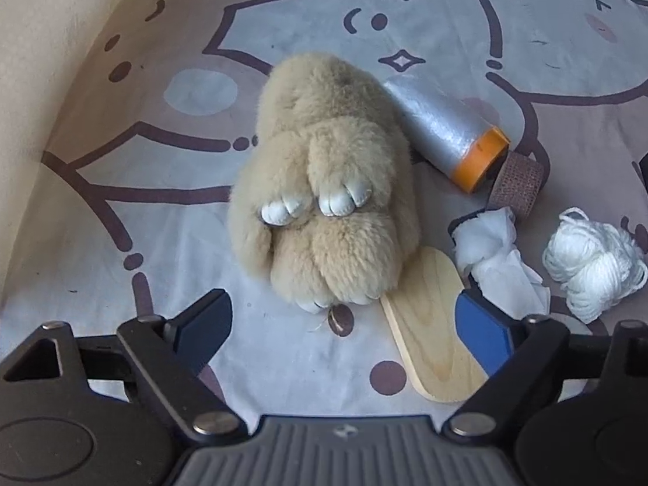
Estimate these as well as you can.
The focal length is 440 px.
1. How far back from the lens is the wooden paddle? Answer in centimetres. No need to be exact.
roughly 23 cm
2. Depth check: which is nearer the camera, the brown bandage roll or the beige plush bunny?
the beige plush bunny
3. Report the depth value at the white cloth. Answer in centimetres. No need to be exact.
roughly 23 cm
4. How far away from the viewer does the cartoon-print tablecloth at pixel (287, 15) sit? Answer in centimetres. No need to be exact.
roughly 38 cm
